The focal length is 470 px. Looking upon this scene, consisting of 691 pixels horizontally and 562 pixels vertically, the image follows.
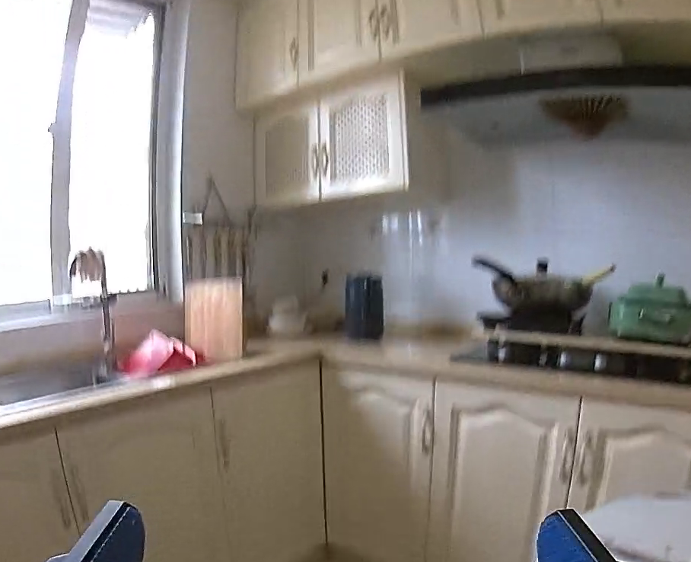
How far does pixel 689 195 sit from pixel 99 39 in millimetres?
2322

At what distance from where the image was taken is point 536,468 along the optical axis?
3.391 ft

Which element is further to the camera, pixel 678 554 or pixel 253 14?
pixel 253 14

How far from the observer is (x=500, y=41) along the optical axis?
127.0cm

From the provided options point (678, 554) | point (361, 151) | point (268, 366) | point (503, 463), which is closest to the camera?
point (678, 554)

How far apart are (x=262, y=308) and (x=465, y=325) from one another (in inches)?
32.69

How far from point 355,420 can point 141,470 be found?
2.125ft

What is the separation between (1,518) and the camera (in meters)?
0.724

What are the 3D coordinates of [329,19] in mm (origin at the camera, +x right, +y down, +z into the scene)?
(-54, -1014, 1619)

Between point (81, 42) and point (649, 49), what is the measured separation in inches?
80.99

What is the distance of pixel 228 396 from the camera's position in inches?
50.14

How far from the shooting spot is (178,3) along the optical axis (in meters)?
1.803

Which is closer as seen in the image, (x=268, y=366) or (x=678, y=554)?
(x=678, y=554)

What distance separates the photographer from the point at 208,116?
1.931 meters

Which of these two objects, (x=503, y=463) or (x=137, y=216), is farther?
(x=137, y=216)

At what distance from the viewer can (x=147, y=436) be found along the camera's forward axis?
3.480ft

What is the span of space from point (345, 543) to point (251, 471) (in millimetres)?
436

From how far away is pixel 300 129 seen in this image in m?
1.872

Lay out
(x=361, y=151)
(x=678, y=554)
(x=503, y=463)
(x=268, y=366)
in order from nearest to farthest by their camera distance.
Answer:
1. (x=678, y=554)
2. (x=503, y=463)
3. (x=268, y=366)
4. (x=361, y=151)

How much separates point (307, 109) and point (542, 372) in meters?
1.357

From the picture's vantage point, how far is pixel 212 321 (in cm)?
144.9

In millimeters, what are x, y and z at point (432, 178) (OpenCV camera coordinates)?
(334, -405, 1796)

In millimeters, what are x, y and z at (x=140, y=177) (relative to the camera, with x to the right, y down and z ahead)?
(-841, -462, 1820)
